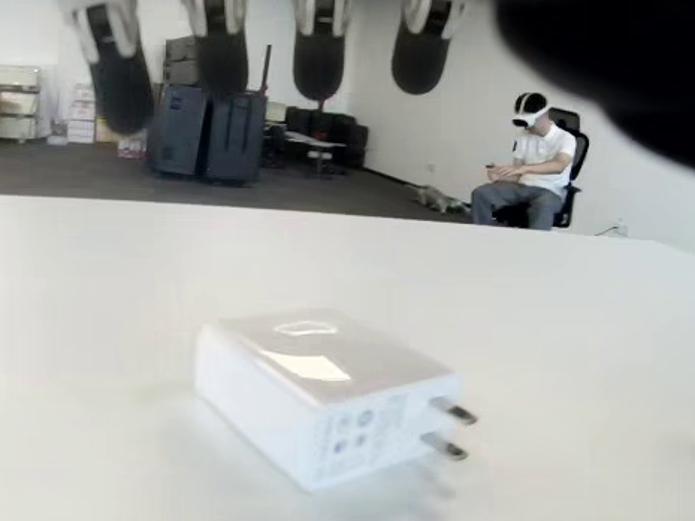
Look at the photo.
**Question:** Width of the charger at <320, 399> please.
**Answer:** Maybe 3.0 inches.

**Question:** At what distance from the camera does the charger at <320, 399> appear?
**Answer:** The charger at <320, 399> sits about 6.3 inches away.

